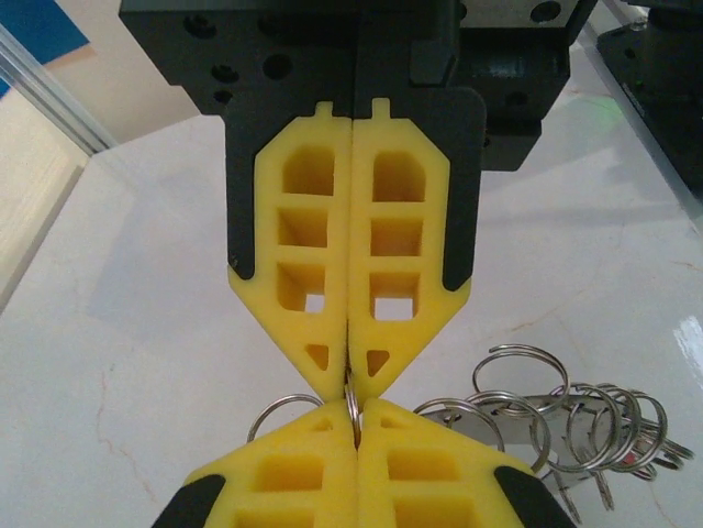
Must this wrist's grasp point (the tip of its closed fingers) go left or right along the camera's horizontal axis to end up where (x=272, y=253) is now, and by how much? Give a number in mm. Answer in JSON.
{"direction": "left", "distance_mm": 18}

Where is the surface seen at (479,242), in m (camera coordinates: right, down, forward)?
(0.097, -0.016, 0.329)

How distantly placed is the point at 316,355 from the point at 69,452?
377 millimetres

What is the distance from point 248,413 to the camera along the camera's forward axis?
1.041ft

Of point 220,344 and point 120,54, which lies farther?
point 120,54

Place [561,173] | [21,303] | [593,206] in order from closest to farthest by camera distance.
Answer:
1. [593,206]
2. [561,173]
3. [21,303]

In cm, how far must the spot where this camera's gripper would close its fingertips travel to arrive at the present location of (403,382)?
20.1

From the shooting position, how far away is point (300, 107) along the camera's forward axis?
87 millimetres

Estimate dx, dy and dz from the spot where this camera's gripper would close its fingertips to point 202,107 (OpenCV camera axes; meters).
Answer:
(-0.043, -0.078, 0.025)

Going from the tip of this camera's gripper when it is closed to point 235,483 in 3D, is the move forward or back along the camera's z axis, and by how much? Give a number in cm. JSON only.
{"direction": "back", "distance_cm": 3.2}

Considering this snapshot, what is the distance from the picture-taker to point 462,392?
0.885ft

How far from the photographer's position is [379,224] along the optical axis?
88mm

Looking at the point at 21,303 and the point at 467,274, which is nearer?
the point at 467,274

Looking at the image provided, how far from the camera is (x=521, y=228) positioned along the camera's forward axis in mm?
322

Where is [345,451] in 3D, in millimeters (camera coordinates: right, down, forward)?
(-1, 31, 70)

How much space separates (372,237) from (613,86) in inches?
15.19

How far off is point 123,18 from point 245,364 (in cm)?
29.0

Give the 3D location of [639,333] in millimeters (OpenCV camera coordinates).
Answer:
(169, 41, 251)

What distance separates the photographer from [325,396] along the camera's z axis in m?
0.091

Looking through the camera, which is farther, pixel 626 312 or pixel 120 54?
pixel 120 54

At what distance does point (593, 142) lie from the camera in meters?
0.343

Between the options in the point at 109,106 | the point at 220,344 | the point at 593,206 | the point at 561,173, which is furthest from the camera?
the point at 109,106

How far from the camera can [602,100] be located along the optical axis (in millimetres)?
366

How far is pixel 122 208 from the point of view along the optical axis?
56.7 centimetres

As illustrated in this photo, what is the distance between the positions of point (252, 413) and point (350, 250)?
265 mm

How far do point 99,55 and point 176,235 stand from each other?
14.70 inches

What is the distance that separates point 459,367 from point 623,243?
0.452 ft
